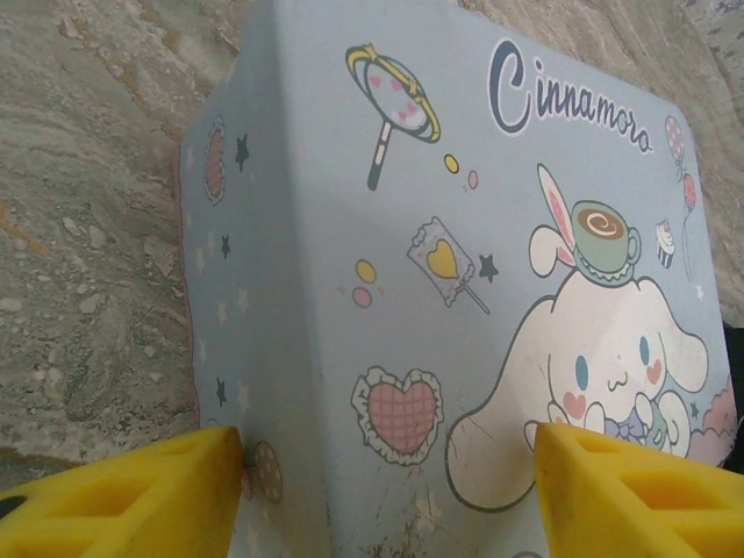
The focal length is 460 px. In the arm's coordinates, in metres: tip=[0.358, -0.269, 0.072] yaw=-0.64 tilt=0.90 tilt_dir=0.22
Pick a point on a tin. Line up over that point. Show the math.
Tin: pixel (384, 233)
Where the gripper would land: (384, 451)
Gap right in the image ≈ -0.013 m
Gap up in the image ≈ 0.040 m
Image right, in the arm's axes = (cos(yaw), sin(yaw)) = (cos(-0.64), sin(-0.64)) = (0.802, -0.597)
Image up, in the arm's axes = (-sin(yaw), cos(yaw)) = (0.597, 0.802)
Move = gap right × image right + gap up × image up = -0.013 × (0.802, -0.597) + 0.040 × (0.597, 0.802) = (0.013, 0.040) m
New position = tip + move = (0.358, -0.269) + (0.013, 0.040) = (0.371, -0.229) m
Length of the move = √(0.013² + 0.040²) = 0.042 m
Lined up before the move (within 0.02 m)? 0.042 ≥ 0.02, so no
